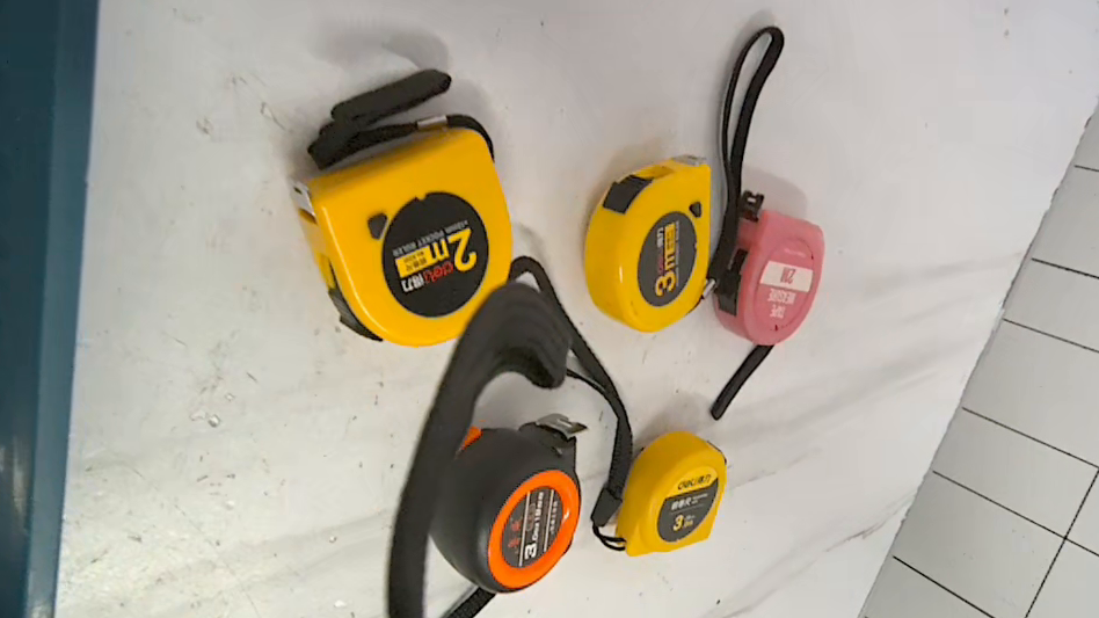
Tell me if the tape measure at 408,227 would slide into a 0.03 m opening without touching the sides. no
